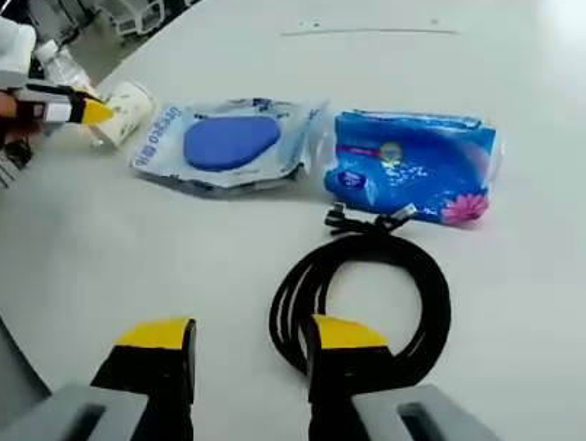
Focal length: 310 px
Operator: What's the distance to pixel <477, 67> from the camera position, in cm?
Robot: 28.3 cm.
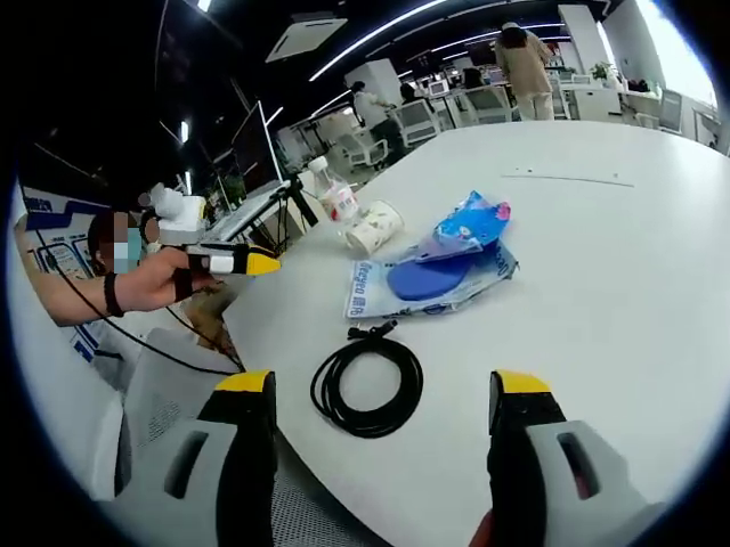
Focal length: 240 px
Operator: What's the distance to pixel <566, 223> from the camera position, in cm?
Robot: 25.2 cm.
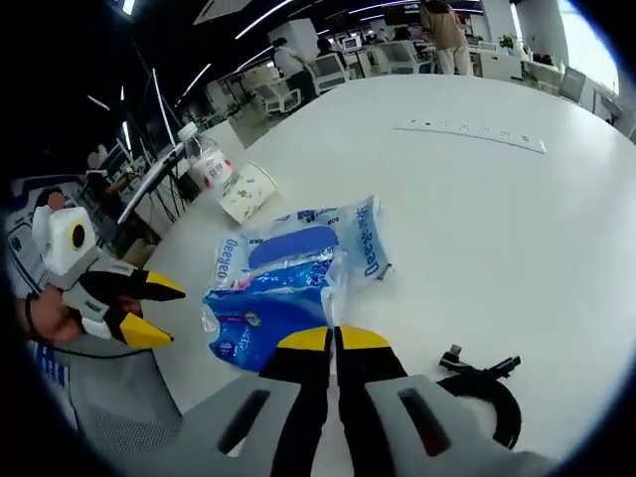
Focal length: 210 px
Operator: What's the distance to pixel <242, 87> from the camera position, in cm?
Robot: 405.6 cm.
